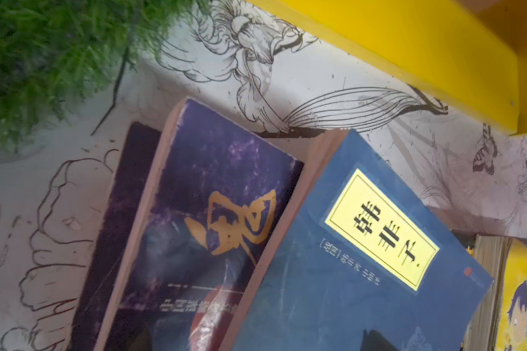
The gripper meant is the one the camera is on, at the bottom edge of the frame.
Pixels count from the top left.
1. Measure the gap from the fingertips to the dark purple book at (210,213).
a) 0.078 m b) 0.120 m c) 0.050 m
c
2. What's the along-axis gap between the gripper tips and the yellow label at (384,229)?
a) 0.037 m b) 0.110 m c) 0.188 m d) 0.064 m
d
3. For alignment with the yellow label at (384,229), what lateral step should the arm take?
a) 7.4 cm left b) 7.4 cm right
b
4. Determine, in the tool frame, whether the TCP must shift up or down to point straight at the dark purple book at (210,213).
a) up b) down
a
